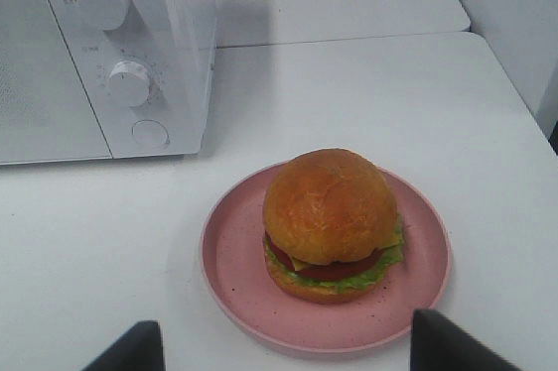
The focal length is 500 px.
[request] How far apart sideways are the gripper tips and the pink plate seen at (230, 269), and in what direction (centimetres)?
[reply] I'd say 3.4 centimetres left.
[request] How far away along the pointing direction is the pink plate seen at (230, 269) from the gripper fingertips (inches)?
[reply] That'd be 10.5 inches.
